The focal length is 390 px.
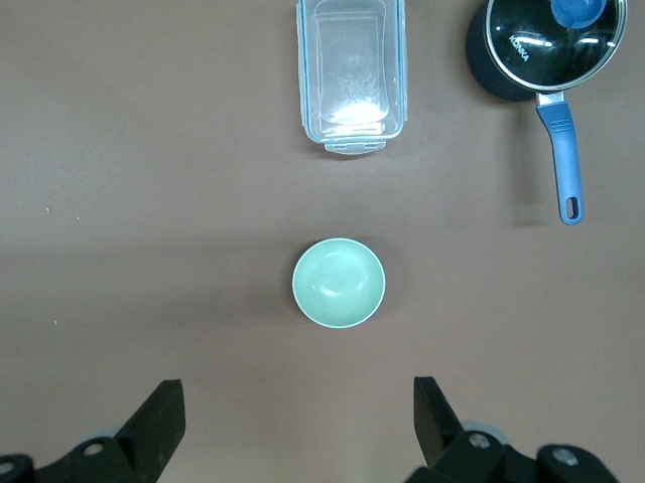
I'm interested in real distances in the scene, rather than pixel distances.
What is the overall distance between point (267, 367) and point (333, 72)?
46.0 cm

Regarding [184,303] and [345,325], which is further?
[184,303]

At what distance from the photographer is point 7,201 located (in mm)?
602

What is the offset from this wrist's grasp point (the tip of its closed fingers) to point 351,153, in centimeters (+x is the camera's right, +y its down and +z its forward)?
(4.8, -18.9, 39.6)

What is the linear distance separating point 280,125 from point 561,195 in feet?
1.309

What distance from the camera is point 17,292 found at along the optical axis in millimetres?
622

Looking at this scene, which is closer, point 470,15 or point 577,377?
point 470,15

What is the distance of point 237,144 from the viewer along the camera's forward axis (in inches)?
23.01

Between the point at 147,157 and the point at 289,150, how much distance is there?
0.711 feet

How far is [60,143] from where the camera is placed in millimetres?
588

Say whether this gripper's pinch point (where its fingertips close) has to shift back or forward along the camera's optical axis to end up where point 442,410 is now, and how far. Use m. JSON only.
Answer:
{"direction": "back", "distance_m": 0.043}

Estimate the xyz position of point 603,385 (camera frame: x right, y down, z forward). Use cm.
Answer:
(45.2, 23.3, 62.8)

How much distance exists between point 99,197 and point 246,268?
25.2 cm

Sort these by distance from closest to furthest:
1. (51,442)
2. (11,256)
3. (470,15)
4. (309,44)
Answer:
(309,44) < (470,15) < (11,256) < (51,442)

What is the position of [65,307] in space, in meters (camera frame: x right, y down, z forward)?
(-0.420, 0.104, 0.625)

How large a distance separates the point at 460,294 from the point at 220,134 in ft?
1.458

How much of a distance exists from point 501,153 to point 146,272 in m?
0.577

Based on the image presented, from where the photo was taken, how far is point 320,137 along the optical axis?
52.8 centimetres

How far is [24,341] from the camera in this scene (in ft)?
2.079

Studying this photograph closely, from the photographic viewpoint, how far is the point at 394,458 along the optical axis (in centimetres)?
65.5

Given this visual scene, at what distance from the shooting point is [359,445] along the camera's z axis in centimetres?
65.2

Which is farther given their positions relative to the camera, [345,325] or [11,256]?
[11,256]

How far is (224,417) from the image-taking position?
0.648 m

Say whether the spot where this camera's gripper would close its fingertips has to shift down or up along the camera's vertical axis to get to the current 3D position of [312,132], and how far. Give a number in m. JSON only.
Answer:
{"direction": "up", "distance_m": 0.211}

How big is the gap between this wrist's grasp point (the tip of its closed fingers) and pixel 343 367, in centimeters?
49.3

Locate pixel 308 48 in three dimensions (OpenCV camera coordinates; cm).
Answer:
(-2.2, -26.1, 52.0)

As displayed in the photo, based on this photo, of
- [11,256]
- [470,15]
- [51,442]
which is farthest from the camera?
[51,442]
